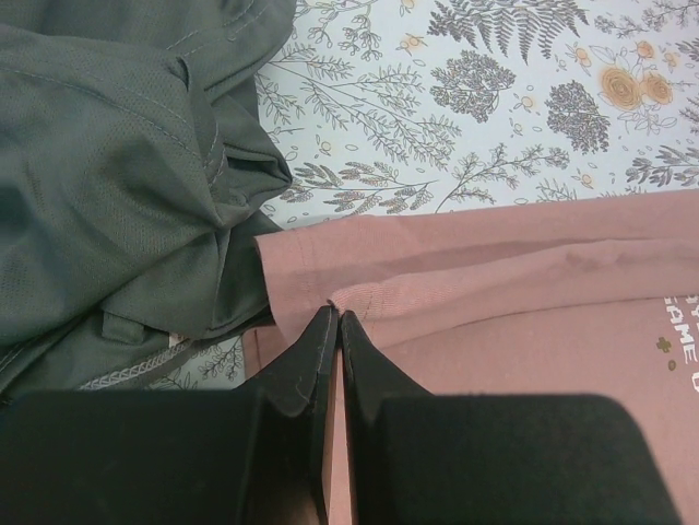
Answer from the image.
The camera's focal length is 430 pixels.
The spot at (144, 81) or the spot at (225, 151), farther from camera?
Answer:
Measured from the camera, the farther of the spot at (144, 81) and the spot at (225, 151) is the spot at (225, 151).
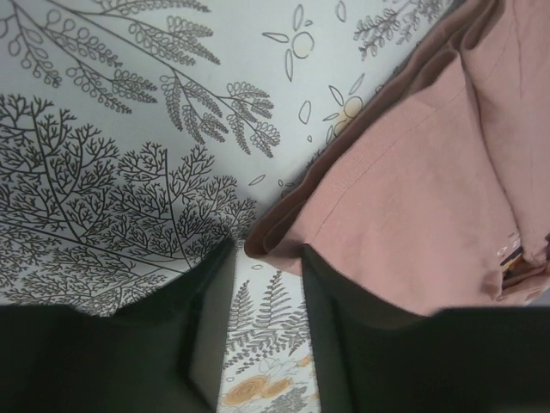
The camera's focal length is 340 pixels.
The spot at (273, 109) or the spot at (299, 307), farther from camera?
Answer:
Measured from the camera, the farther of the spot at (273, 109) and the spot at (299, 307) is the spot at (299, 307).
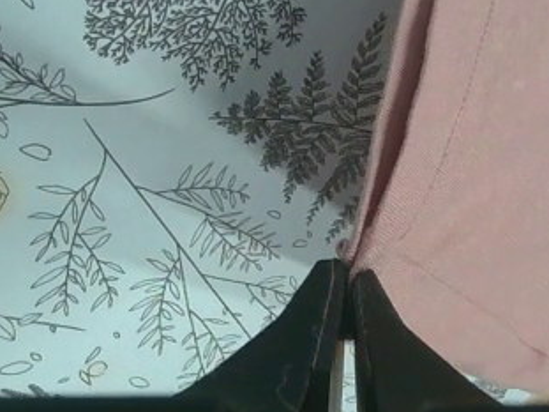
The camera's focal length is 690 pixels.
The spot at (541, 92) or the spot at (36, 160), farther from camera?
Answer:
Measured from the camera, the farther of the spot at (541, 92) and the spot at (36, 160) is the spot at (541, 92).
